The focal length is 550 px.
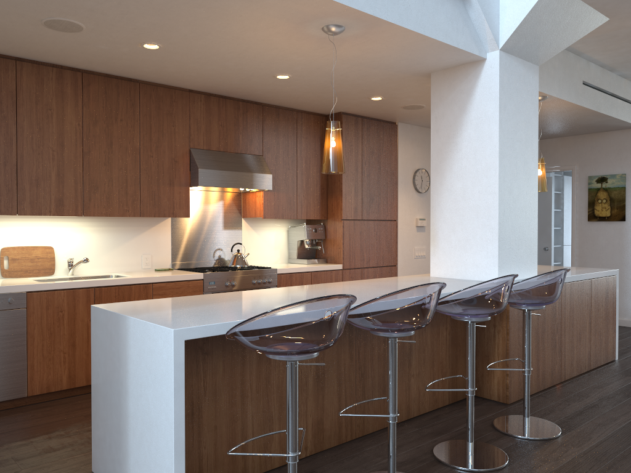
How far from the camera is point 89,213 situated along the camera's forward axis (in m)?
4.32

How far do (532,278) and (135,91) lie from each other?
11.2 feet

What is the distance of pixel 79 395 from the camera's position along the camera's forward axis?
161 inches

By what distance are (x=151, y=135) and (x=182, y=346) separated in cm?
295

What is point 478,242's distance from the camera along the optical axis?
409cm

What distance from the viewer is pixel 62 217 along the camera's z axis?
454 cm

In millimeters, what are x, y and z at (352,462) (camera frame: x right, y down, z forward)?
(196, 1210, 2928)

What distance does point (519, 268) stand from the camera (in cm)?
417

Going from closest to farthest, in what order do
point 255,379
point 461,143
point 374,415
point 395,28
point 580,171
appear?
point 374,415
point 255,379
point 395,28
point 461,143
point 580,171

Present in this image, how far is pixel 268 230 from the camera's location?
234 inches

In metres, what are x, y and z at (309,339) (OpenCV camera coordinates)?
(-0.02, 0.37, 1.96)

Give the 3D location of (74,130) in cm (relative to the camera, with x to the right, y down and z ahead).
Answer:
(-187, -82, 424)

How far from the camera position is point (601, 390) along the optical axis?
4.22 metres

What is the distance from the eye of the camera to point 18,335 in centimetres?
379

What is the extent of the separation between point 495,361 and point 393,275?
257 centimetres

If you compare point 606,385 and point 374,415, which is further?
point 606,385

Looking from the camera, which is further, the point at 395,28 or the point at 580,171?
the point at 580,171

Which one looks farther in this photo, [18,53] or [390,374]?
[18,53]

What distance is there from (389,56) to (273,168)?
192cm

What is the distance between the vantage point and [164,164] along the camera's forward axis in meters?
4.74

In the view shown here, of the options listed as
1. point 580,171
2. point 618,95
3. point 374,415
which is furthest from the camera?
point 580,171

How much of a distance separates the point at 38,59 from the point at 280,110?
228cm

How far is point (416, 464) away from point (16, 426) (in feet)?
8.16
